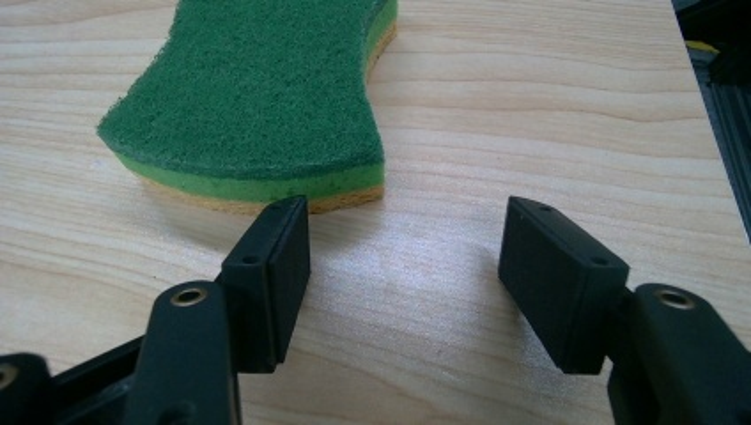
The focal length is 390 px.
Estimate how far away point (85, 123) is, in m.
0.135
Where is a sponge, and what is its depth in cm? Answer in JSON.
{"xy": [241, 123], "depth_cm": 10.3}
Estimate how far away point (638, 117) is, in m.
0.139
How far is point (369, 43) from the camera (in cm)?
13.1
